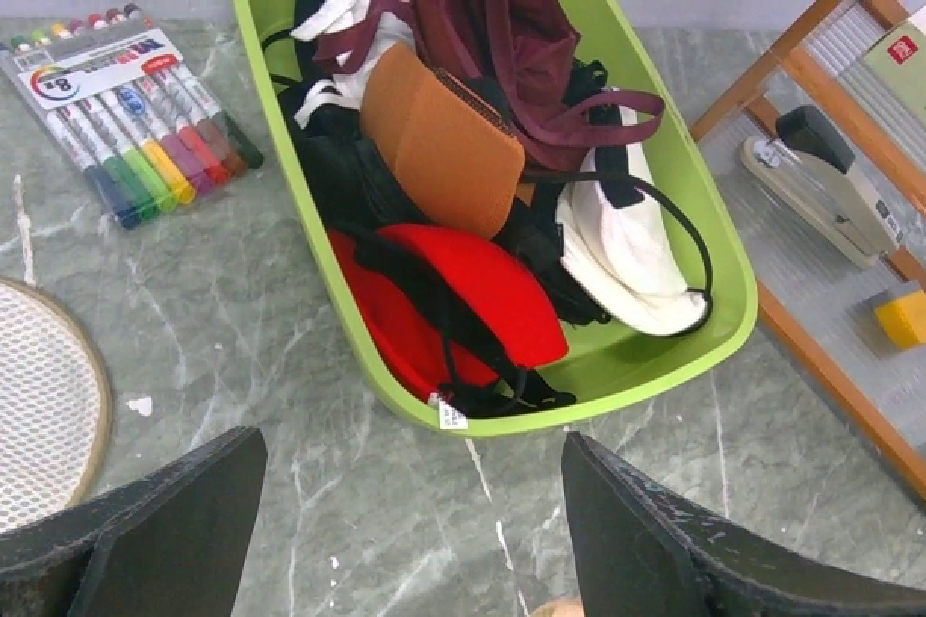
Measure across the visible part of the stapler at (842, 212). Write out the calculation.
True size ≈ 14.1 cm
Endpoints: (776, 131), (879, 256)
Apparent size = √((879 - 776)² + (256 - 131)²) = 162 px
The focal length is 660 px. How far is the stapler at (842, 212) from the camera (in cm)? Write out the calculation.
Depth = focal length × true size / apparent size = 660 × 14.1 / 162 = 57.4 cm
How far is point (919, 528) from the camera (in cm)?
50.2
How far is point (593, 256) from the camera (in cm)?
38.4
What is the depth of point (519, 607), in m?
0.383
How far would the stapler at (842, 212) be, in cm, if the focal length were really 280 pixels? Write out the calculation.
Depth = focal length × true size / apparent size = 280 × 14.1 / 162 = 24.4 cm
